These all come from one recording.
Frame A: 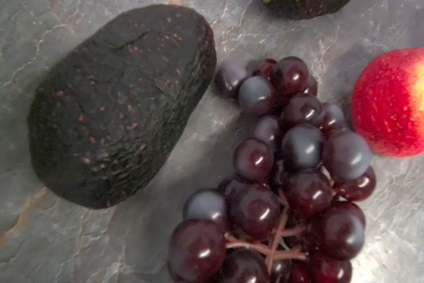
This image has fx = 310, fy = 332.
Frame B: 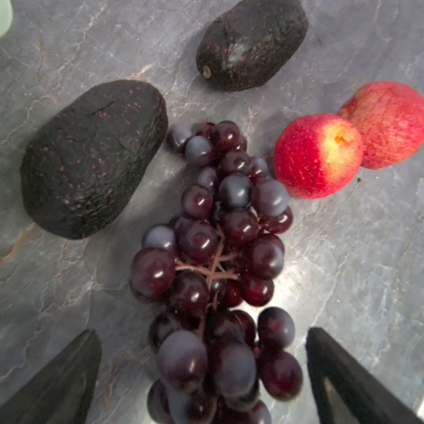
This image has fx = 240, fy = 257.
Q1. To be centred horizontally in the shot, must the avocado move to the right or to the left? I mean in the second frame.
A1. Right

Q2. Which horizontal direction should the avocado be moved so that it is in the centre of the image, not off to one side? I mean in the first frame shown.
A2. Right

